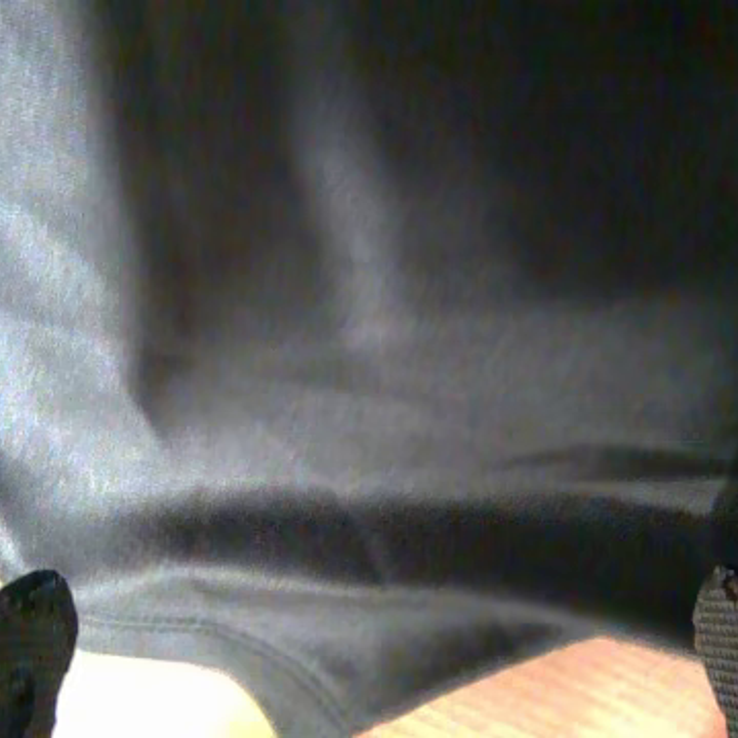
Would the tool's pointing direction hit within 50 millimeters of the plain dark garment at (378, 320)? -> Yes.
